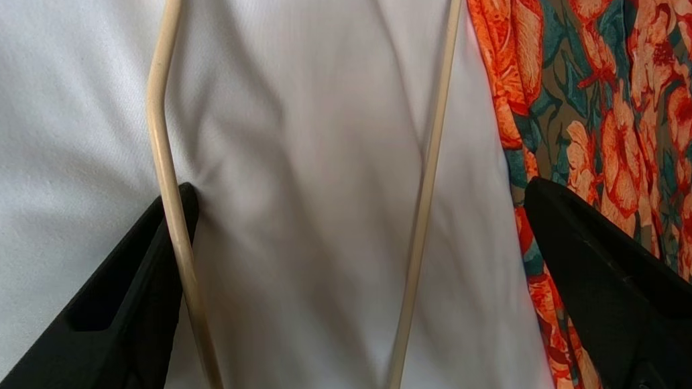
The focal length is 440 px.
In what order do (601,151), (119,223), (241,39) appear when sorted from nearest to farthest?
(119,223) < (241,39) < (601,151)

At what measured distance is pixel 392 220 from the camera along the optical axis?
159 millimetres

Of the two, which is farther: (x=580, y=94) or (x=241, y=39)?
(x=580, y=94)

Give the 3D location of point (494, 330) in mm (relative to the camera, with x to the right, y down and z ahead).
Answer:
(69, 64, 204)

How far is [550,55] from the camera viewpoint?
0.256 m

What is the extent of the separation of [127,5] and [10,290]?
66mm

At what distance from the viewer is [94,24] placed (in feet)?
0.301

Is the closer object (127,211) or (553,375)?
(127,211)

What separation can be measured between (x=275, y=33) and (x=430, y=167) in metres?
0.081

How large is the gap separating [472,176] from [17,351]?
0.175m

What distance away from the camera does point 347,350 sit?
138 mm

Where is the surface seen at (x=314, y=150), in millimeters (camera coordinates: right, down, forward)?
(-10, -13, 136)

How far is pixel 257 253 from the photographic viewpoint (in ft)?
0.384

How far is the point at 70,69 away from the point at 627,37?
41.3cm

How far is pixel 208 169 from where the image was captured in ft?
0.356

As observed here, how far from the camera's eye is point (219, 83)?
11.3 centimetres

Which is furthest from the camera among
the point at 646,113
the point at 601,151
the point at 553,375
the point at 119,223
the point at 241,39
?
the point at 646,113

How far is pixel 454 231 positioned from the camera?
0.186 metres

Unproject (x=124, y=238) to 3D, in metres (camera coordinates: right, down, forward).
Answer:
(-0.047, 0.009, 0.088)

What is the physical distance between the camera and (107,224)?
3.53 inches

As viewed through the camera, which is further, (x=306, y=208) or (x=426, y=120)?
(x=426, y=120)

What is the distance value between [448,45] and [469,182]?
5.9cm
